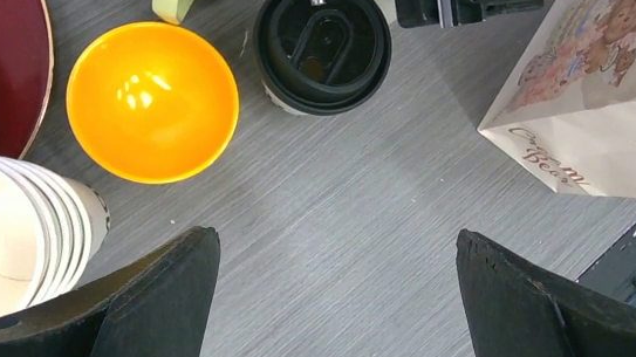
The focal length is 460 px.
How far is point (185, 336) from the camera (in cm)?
11.6
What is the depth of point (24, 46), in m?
0.34
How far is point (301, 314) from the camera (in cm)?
40.0
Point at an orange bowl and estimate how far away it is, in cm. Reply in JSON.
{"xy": [151, 90], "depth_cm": 34.4}
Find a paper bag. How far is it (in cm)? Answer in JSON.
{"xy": [607, 108], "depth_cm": 29.3}
